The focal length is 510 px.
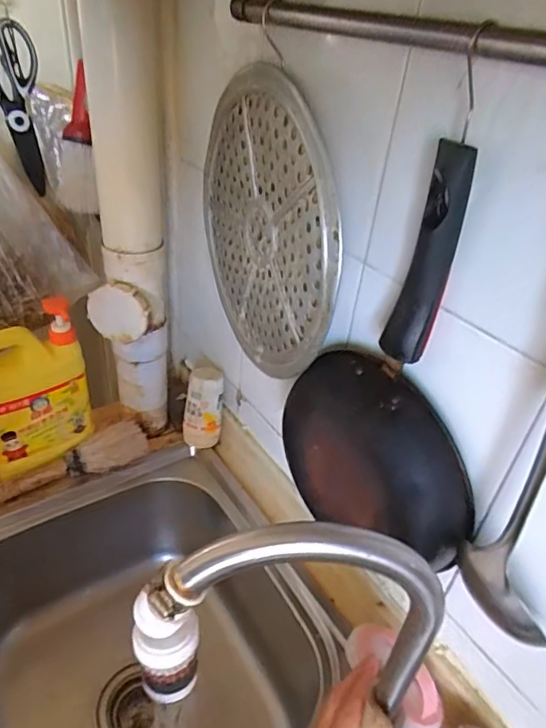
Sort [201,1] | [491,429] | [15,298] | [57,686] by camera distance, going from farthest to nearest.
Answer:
1. [57,686]
2. [15,298]
3. [201,1]
4. [491,429]

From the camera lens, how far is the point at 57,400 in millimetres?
674

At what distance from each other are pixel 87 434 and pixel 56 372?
0.13m

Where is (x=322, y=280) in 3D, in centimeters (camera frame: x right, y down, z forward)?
(4.6, -7.6, 46.5)

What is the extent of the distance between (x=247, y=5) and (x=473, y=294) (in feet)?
1.11

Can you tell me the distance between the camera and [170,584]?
0.31m

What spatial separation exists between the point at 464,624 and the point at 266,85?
555 mm

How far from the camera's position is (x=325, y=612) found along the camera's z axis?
602mm

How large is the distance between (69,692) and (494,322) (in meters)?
0.76

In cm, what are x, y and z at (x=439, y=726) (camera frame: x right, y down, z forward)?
(16.2, 35.3, 49.7)

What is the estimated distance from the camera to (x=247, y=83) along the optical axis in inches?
20.32

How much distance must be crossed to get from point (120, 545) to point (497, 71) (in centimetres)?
73.8

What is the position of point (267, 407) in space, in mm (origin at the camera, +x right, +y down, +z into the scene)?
(-8, 65, 759)

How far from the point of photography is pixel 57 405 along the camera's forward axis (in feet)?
2.22

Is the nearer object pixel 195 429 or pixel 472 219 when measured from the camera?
pixel 472 219

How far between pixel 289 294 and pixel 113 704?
0.60m

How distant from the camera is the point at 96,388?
2.640 ft

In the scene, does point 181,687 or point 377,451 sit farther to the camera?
point 377,451

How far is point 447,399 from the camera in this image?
423 mm

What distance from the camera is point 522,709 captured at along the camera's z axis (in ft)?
1.54

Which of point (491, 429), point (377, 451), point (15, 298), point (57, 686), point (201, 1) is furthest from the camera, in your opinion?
point (57, 686)

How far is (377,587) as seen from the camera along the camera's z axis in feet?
1.95

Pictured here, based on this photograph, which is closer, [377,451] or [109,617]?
[377,451]
